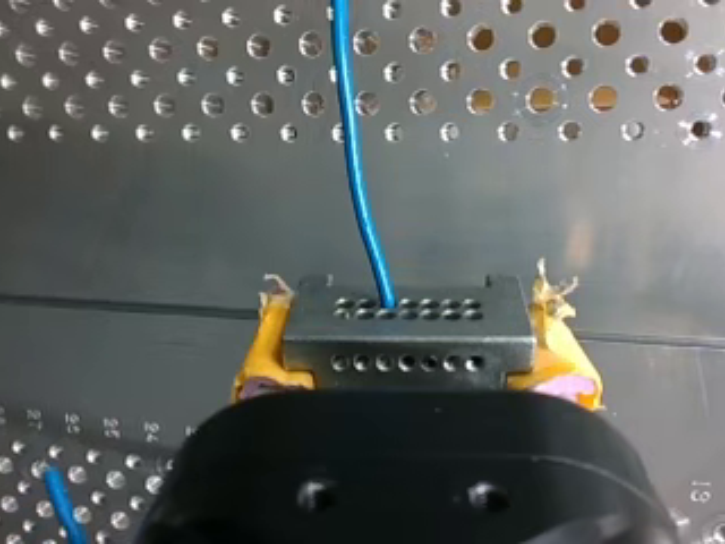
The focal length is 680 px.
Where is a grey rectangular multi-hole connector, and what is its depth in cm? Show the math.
Pixel: (451, 341)
Edges: (286, 333), (531, 333)
Span in pixels = 531 − 286 = 245 px
Physical span ≈ 4.1 cm
Distance from the camera = focal length × physical span ÷ span in pixels = 680 × 4.1 ÷ 245 = 11.4 cm
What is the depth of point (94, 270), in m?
0.282
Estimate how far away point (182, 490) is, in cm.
7.5
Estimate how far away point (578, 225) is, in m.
0.231
